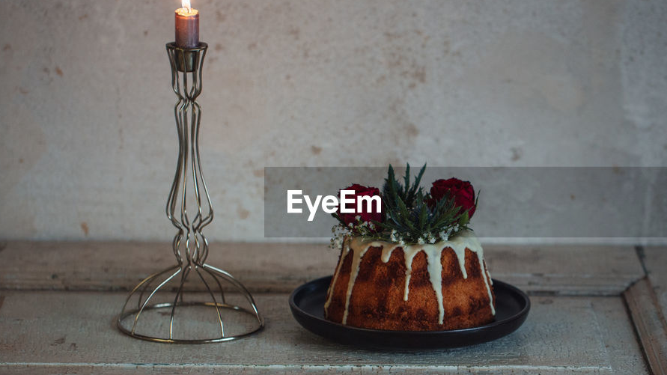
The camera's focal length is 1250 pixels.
the lit candle at pixel x=186, y=22 depth value: 1.23 m.
the bundt cake at pixel x=411, y=284 z distance from camera: 1.27 m.
depth at the metal candlestick holder at pixel x=189, y=241: 1.40 m.
